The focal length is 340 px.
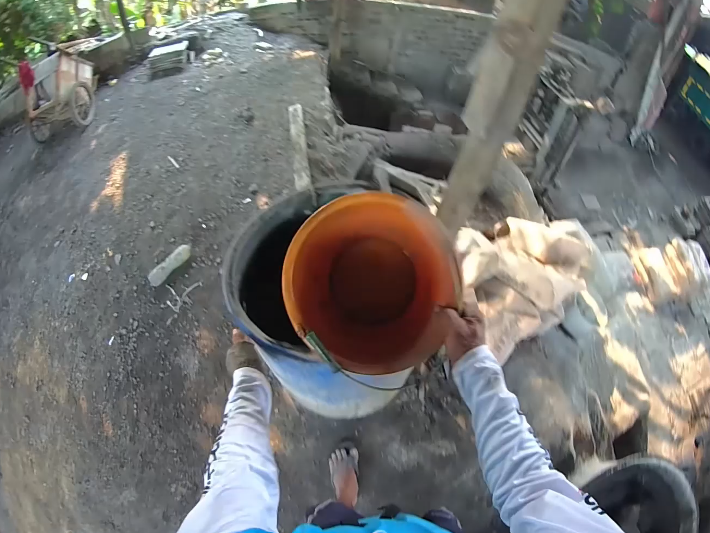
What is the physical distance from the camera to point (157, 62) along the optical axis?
294.4cm

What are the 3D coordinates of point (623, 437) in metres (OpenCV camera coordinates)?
(2.074, 1.315, 1.719)

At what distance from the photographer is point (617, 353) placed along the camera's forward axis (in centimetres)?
202.8

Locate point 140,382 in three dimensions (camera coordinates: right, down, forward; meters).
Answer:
(-1.078, 0.558, 1.348)

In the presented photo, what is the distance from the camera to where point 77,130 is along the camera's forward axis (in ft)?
6.92

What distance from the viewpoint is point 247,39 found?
11.246 ft

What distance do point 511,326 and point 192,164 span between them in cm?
228.7

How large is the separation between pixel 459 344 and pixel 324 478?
102.2 centimetres

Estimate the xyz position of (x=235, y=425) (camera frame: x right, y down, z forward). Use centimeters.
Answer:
(-19.6, 25.2, 47.3)

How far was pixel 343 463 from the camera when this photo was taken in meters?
1.14

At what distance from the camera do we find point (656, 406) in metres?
1.79

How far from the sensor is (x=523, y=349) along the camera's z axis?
171.4cm

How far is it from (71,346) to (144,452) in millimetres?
807

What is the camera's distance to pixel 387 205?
0.53 meters

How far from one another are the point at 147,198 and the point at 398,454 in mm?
2141

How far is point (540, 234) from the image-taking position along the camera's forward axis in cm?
176.7

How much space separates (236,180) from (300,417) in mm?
1519

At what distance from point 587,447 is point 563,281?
99.0 centimetres
